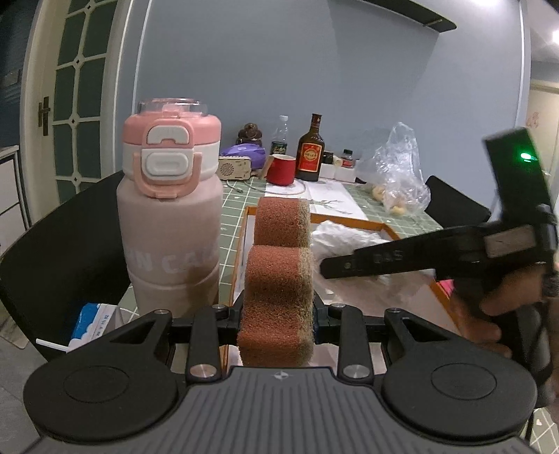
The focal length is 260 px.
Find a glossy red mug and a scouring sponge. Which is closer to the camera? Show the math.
Glossy red mug: at (280, 170), depth: about 82.1 cm
Scouring sponge: at (279, 279), depth: about 11.3 cm
Compare the depths: 11.3 < 82.1
Closer: scouring sponge
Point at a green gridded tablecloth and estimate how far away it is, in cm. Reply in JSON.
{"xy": [410, 220], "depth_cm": 76.5}
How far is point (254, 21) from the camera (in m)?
0.80
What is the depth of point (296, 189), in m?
0.84
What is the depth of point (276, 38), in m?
0.85
